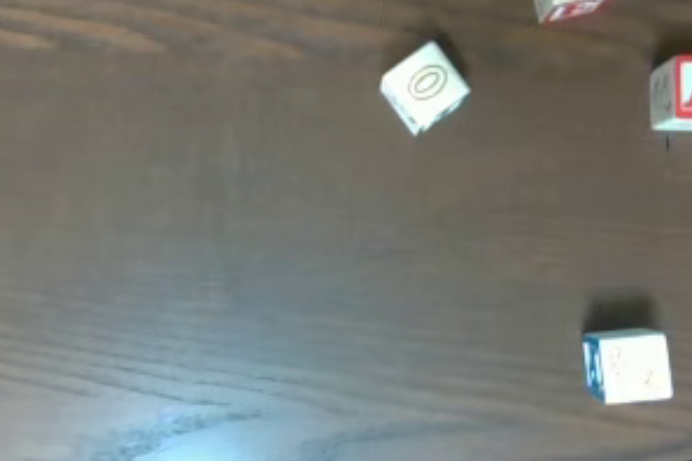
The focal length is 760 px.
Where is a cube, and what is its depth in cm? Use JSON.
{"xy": [625, 359], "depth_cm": 34.5}
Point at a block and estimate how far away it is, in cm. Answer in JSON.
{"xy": [425, 89], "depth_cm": 35.5}
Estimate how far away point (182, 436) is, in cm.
38.7
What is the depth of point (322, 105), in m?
0.388
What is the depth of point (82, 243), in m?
0.394
